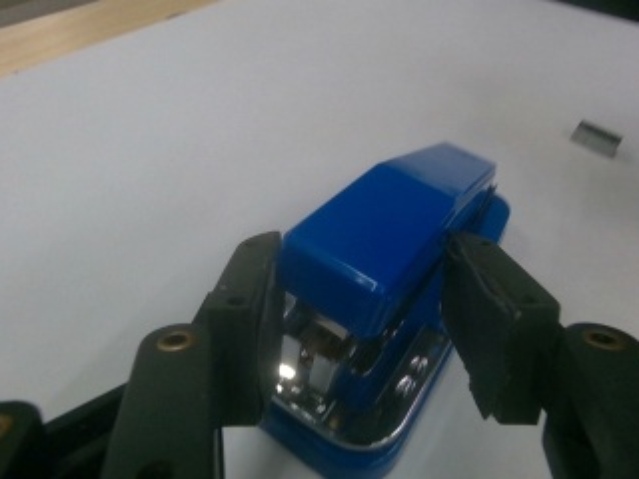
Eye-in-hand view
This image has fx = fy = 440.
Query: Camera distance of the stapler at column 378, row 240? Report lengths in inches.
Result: 3.2
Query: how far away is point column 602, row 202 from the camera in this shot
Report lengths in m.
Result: 0.211
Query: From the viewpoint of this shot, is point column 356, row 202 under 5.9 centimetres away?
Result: no
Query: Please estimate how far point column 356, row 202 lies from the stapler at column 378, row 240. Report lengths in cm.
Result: 1.3
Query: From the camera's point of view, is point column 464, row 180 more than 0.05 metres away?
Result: yes
